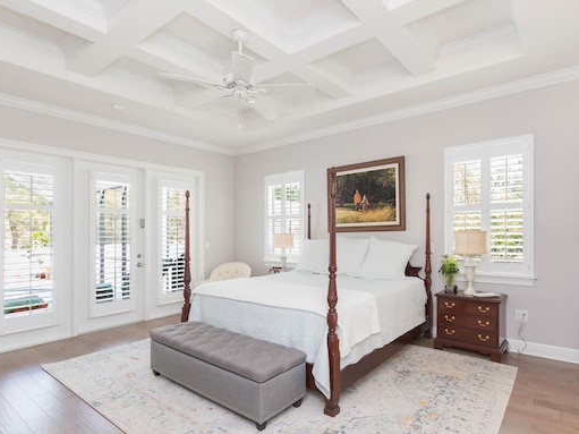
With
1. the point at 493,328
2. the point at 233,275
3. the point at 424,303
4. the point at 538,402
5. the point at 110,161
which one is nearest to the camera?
the point at 538,402

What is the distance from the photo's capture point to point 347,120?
16.7 ft

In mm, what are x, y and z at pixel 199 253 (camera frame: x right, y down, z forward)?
(-1523, 625, 6234)

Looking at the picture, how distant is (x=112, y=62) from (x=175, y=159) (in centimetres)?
229

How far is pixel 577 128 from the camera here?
3413 millimetres

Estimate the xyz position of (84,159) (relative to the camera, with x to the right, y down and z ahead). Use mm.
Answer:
(-2706, -764, 4929)

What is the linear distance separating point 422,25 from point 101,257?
481 cm

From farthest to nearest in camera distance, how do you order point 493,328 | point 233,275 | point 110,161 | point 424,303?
point 233,275 → point 110,161 → point 424,303 → point 493,328

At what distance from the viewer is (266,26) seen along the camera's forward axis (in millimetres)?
3210

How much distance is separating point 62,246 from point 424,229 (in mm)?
4587

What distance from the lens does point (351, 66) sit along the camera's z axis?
4.08 meters

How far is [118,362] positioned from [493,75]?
192 inches

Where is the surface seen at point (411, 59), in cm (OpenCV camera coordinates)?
(121, -155, 348)

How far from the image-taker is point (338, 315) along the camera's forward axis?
2717 millimetres

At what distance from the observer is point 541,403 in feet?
8.58

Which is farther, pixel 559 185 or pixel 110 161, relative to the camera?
pixel 110 161

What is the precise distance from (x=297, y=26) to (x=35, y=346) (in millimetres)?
4644

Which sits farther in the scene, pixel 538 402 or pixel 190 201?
pixel 190 201

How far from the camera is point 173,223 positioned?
5891mm

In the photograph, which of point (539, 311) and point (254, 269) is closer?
point (539, 311)

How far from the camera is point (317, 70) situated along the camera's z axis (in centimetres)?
382

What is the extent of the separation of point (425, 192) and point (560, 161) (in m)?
1.42

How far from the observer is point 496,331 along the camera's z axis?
11.3 ft
